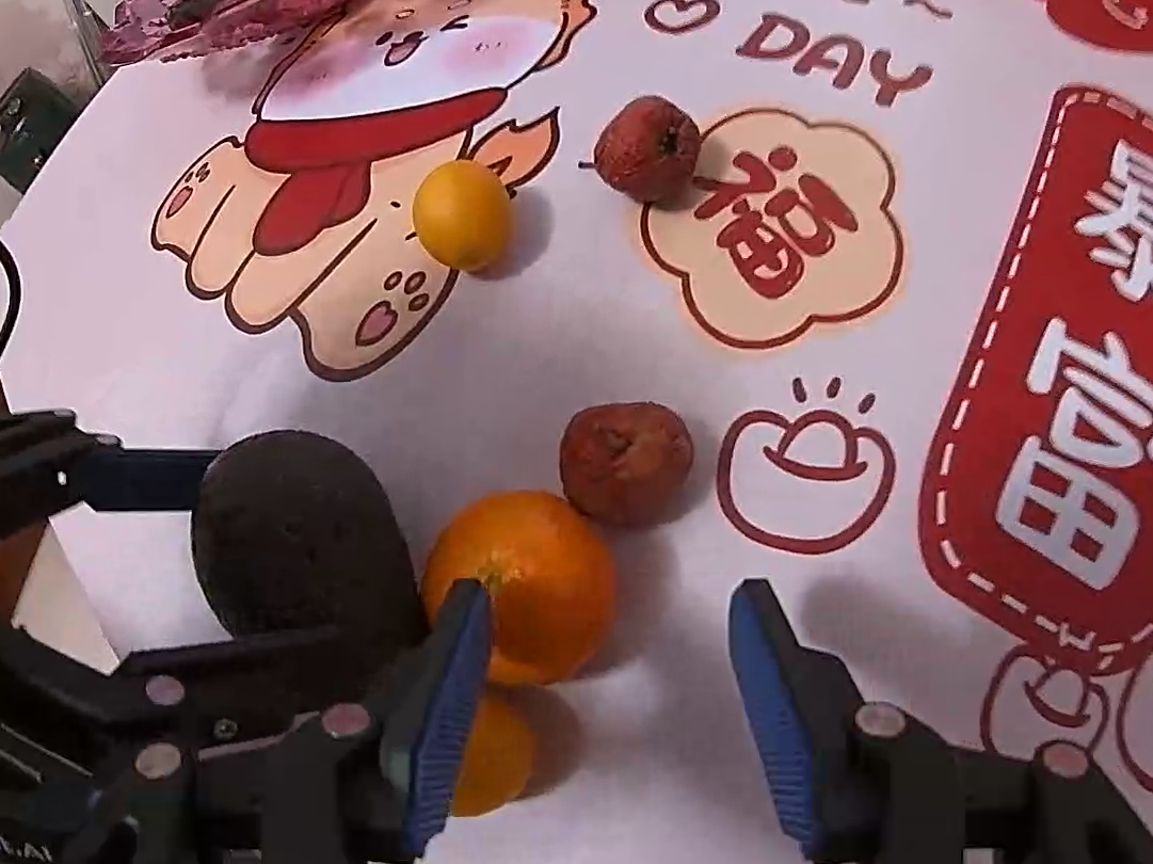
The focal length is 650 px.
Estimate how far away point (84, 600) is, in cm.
20.5
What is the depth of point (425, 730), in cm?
7.8
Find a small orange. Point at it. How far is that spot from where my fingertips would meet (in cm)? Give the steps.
Where the fingertips would meet: at (615, 605), depth ≈ 12.9 cm
Small orange: at (544, 569), depth ≈ 13.4 cm
Ahead = object depth − fingertip depth = 13.4 − 12.9 = 0.5 cm
Right of the fingertips ≈ -1.5 cm
Down from the fingertips ≈ -0.6 cm
Total distance = √(ahead² + right² + down²) = √(0.5² + (-1.5)² + (-0.6)²) = 1.7 cm
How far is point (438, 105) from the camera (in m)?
0.238
